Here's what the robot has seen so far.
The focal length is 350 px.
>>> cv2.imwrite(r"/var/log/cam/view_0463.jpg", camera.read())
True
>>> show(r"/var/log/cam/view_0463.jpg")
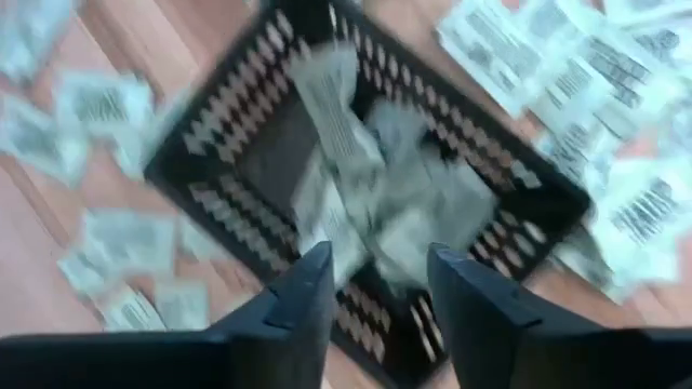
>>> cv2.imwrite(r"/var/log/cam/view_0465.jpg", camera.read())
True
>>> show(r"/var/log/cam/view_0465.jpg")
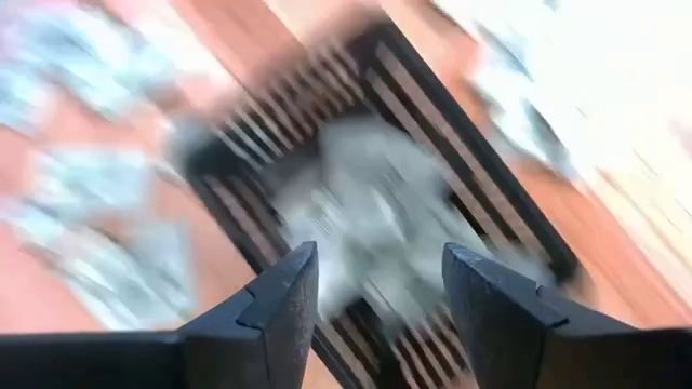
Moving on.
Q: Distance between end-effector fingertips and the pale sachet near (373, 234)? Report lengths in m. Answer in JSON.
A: {"result_m": 0.094}
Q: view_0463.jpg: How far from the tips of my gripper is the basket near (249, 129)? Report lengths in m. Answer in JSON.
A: {"result_m": 0.117}
